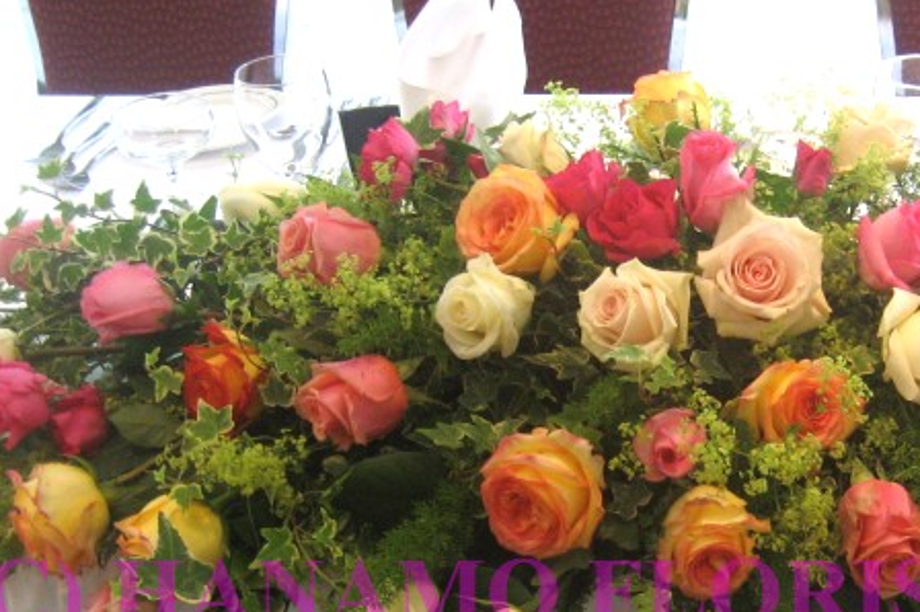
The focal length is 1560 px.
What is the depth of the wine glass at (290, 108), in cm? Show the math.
Opposite edges: (285, 56), (285, 176)
Physical size ≈ 10.9 cm
Size in the image = 176 - 56 = 120 px
Depth = focal length · physical size / size in the image = 1560 · 10.9 / 120 = 141.7 cm
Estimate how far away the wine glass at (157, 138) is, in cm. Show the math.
Opposite edges: (116, 130), (212, 130)
Physical size ≈ 9.4 cm
Size in the image = 212 - 116 = 96 px
Depth = focal length · physical size / size in the image = 1560 · 9.4 / 96 = 152.8 cm
